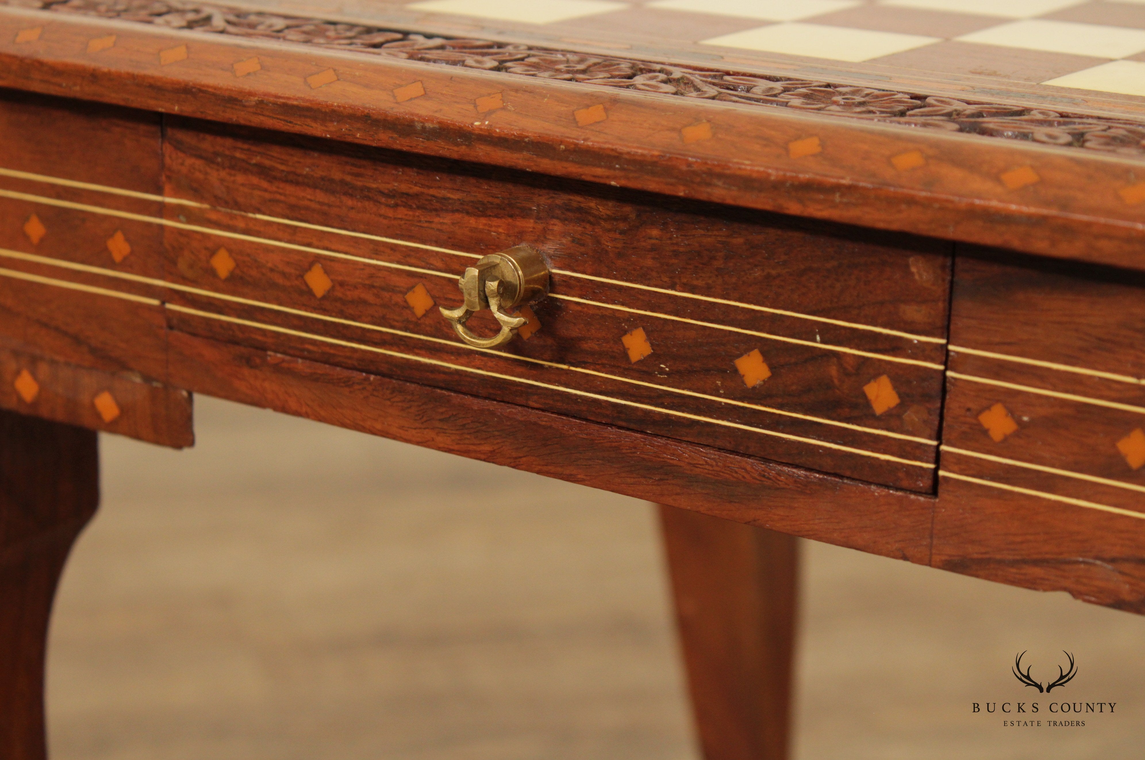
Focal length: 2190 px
**Question:** Tell me how far into the scene the brass knob sits, measured from the camera. No need to be exact. Reply in plain English.
**Answer:** 456 millimeters.

**Question:** Which one is more distant from the lens: the spot at pixel (1094,365) or the spot at pixel (177,238)? Reply in plain English.
**Answer:** It's the spot at pixel (177,238).

**Question:** Is the white chess square @ (821,40) located more distant from the camera compared to the spot at pixel (754,139)?
**Answer:** Yep.

